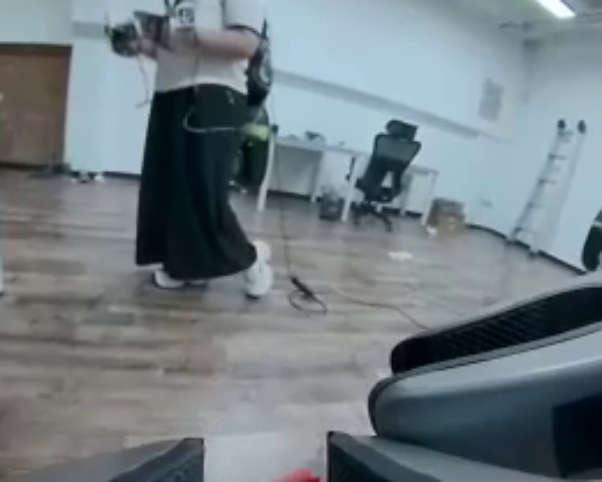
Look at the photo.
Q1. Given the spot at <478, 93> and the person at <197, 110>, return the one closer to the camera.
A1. The person at <197, 110> is closer.

